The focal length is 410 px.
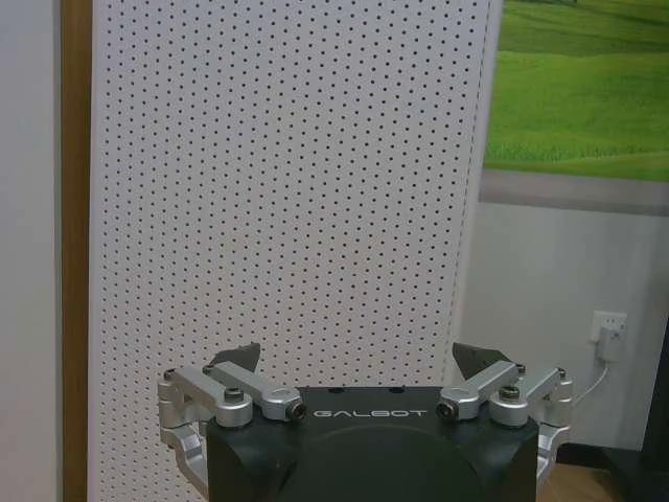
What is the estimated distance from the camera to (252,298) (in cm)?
57.8

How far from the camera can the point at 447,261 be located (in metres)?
0.55

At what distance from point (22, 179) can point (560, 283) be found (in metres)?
1.15

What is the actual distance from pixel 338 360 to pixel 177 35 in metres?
0.48

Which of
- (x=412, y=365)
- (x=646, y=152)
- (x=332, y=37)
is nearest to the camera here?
(x=332, y=37)

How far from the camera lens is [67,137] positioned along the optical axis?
0.61 meters

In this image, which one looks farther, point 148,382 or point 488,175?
point 488,175

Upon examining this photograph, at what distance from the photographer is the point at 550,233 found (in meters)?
1.04

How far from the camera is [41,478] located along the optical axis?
27.46 inches

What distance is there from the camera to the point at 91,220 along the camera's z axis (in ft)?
1.92

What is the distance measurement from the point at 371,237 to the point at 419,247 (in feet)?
0.21

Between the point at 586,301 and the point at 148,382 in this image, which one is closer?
the point at 148,382

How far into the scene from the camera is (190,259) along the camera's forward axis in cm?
57.6

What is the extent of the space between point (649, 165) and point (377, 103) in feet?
2.81

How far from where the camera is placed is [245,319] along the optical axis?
582 millimetres

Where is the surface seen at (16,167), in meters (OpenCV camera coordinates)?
(-0.478, -0.134, 0.609)

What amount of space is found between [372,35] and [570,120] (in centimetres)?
71.6

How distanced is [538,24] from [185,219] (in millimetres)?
951

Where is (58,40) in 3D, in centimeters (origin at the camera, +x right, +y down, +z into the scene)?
(-39.7, -31.1, 58.3)

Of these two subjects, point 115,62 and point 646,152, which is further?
point 646,152

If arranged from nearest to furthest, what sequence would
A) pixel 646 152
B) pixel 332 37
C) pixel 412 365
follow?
pixel 332 37, pixel 412 365, pixel 646 152

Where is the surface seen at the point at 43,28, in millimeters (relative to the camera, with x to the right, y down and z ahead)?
(-410, -321, 572)

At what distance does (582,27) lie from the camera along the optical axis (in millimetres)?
971
